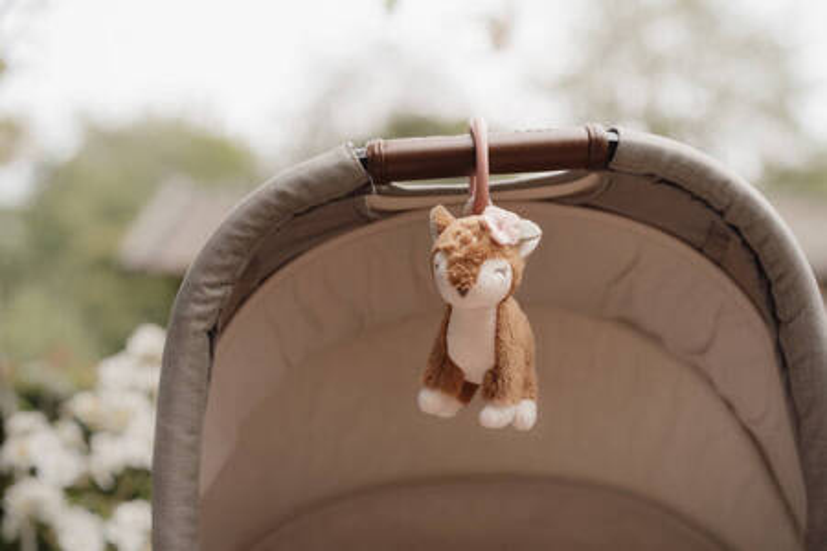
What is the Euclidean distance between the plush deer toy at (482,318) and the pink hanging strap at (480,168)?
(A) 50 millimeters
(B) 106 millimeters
B
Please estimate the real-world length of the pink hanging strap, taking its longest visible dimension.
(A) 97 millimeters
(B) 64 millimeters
B
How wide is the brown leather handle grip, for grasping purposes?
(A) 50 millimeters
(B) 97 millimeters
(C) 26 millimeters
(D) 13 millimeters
C
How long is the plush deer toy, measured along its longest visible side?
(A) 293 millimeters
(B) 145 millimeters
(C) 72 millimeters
B
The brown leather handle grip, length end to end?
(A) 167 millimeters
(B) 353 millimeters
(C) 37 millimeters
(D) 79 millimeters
A
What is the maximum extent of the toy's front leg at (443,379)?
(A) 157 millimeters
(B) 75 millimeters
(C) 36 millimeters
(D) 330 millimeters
B
